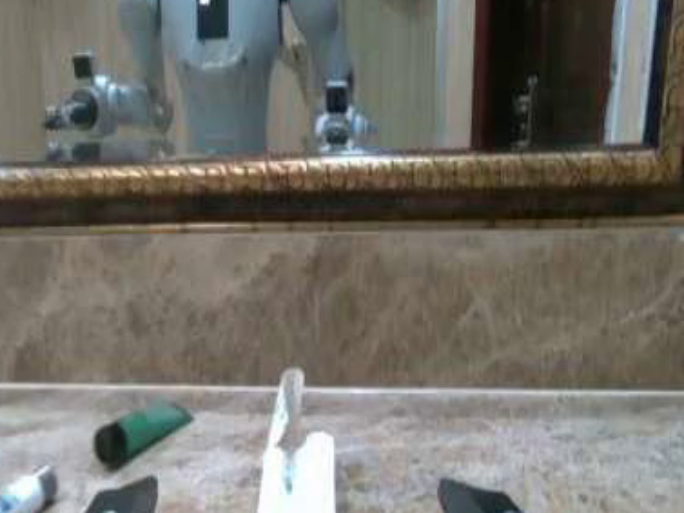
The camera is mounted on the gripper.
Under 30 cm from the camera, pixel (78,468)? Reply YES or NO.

NO.

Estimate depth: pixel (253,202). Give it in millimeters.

Maybe 573 mm.

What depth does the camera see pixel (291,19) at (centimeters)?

Maybe 140.7 cm.

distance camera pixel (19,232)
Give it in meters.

Roughly 0.576 m.

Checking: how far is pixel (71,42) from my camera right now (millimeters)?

Around 2492 mm.

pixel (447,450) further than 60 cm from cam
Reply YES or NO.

NO.

